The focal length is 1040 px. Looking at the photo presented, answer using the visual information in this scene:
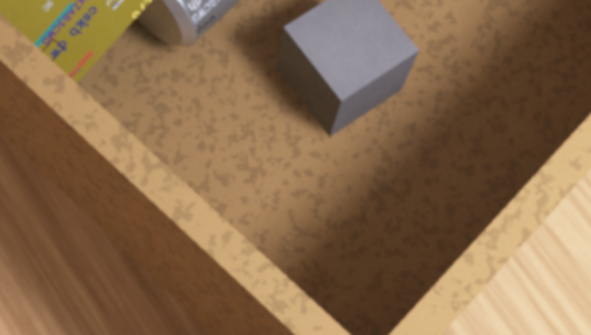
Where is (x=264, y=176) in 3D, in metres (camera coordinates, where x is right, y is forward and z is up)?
(-0.014, 0.455, -0.004)

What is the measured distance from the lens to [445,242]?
45.2 cm

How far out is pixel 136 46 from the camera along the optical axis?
18.53 inches

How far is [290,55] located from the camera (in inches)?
17.62

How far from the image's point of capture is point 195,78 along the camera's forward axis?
1.535ft

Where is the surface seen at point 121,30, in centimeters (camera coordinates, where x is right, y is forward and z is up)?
(-6.8, 40.7, 5.3)

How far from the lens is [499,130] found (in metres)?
0.47

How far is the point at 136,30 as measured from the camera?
47.3 centimetres

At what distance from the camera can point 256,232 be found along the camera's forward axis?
0.45m

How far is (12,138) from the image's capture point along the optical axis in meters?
0.44

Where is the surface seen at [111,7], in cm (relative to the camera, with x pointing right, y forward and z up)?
(-7.1, 39.9, 6.1)

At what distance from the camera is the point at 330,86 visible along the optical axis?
428 mm
